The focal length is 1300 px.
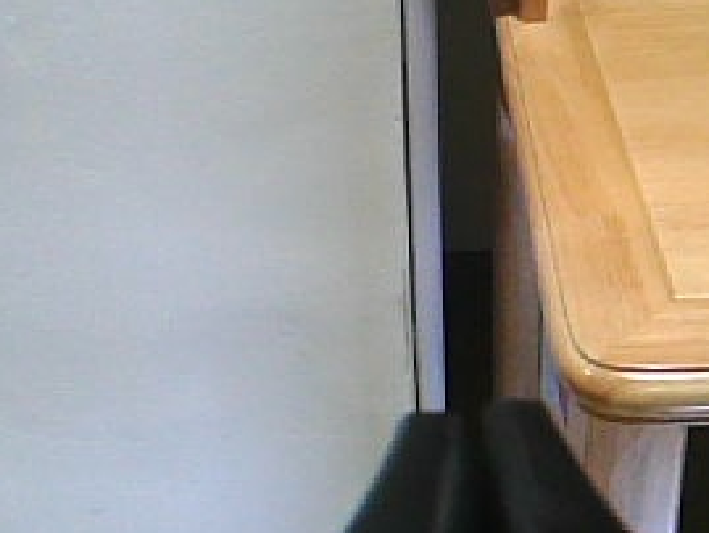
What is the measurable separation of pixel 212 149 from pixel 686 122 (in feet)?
0.904

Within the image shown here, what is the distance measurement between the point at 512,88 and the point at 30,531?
0.472 metres

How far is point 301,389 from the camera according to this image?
2.734ft

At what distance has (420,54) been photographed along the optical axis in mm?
708

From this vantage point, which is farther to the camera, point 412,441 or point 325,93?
point 325,93

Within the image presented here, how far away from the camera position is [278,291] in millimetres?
792

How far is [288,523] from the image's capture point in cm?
81.3

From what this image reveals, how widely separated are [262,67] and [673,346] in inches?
12.98

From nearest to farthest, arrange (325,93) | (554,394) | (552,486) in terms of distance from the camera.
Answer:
(552,486), (554,394), (325,93)

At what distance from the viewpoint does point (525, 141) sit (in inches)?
23.22

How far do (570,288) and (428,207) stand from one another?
0.278 m

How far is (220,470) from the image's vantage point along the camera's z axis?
87.0 centimetres

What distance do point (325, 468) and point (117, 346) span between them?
14.8 centimetres

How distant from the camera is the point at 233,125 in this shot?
0.728 meters

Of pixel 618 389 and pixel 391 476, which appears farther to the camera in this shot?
pixel 618 389

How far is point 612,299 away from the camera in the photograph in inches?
18.84

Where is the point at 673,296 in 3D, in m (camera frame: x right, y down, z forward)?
(0.118, 0.012, 0.478)

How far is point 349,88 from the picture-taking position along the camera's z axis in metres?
0.713

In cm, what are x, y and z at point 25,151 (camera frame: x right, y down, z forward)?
(-18.1, -6.4, 74.1)

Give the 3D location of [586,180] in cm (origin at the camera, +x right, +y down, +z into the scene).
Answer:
(9.9, -3.6, 55.0)

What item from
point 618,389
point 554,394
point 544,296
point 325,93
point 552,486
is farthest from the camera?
point 325,93

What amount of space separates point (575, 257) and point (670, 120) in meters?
0.127

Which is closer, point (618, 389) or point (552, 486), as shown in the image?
point (552, 486)
